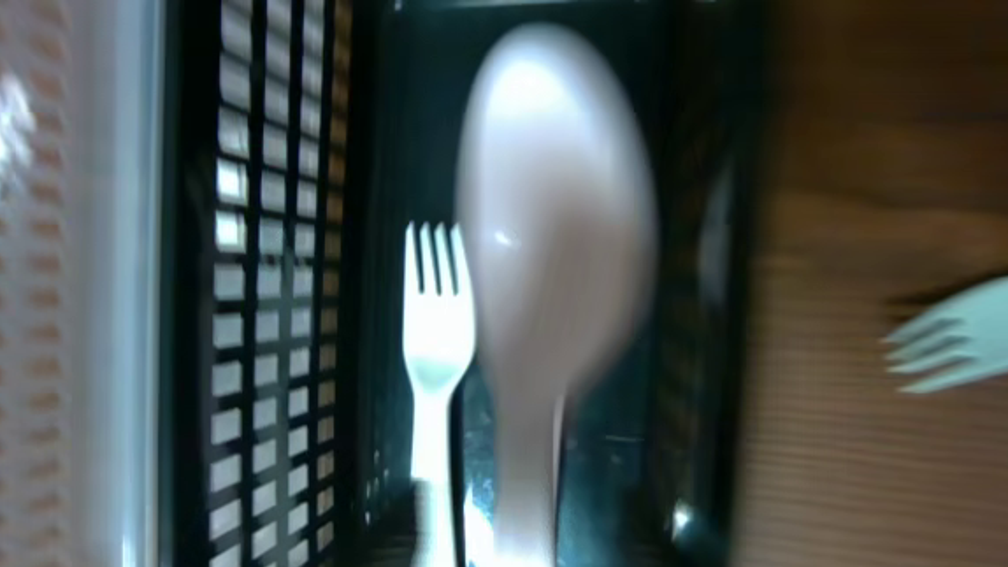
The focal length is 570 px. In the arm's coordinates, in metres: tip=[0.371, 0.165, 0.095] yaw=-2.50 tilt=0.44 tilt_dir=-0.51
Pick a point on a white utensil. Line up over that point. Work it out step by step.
White utensil: pixel (1000, 330)
Going straight down, the gripper lands at: (570, 413)
Gap right in the image ≈ 0.129 m
Gap up in the image ≈ 0.029 m
Image right, in the arm's axes = (cos(yaw), sin(yaw)) = (cos(-2.50), sin(-2.50)) = (-0.801, -0.598)
Image up, in the arm's axes = (-sin(yaw), cos(yaw)) = (0.598, -0.801)
Move = gap right × image right + gap up × image up = 0.129 × (-0.801, -0.598) + 0.029 × (0.598, -0.801) = (-0.086, -0.100) m
Target = tip + move = (0.371, 0.165) + (-0.086, -0.100) = (0.285, 0.065) m
Length of the move = √((-0.086)² + (-0.100)²) = 0.132 m
Already lined up (within 0.02 m)? 0.132 ≥ 0.02, so no
